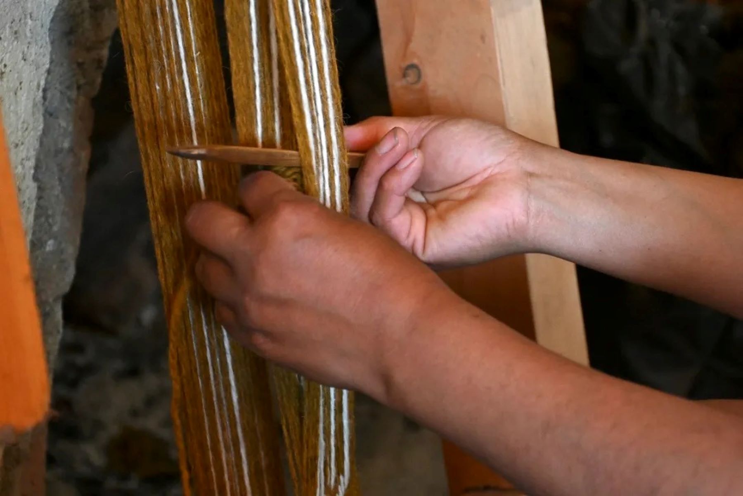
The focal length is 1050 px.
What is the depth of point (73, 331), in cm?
82.8
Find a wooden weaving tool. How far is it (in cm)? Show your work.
Pixel: (250, 155)
Edge pixels: (167, 151), (362, 161)
Span in the image = √((362 - 167)² + (161 - 151)²) = 195 px
Actual span ≈ 11.0 cm
Depth = focal length × actual span / span in the image = 1050 × 11.0 / 195 = 59.2 cm
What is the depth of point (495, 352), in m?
0.552
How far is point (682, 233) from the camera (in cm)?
71.0
